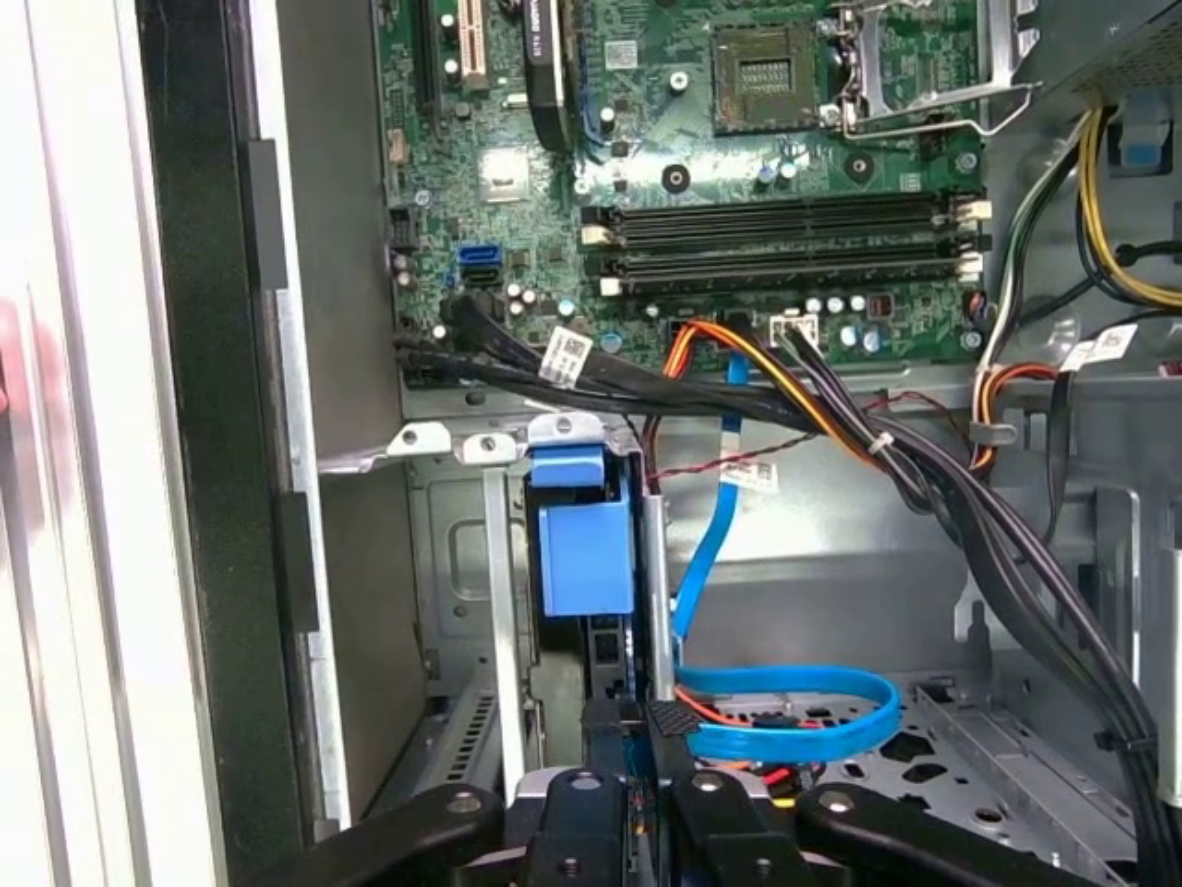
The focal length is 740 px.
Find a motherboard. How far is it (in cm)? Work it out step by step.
Location: (617, 170)
Edges: (386, 182), (981, 182)
Apparent size = 981 - 386 = 595 px
Real size ≈ 24.5 cm
Distance = focal length · real size / apparent size = 740 · 24.5 / 595 = 30.5 cm
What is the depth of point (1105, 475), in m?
0.23
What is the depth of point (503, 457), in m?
0.17
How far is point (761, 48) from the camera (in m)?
0.30
